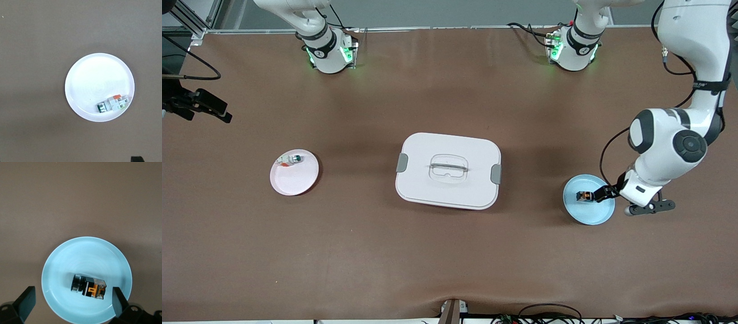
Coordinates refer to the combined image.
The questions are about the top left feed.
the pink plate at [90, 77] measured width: 19 cm
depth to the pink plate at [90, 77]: 60 cm
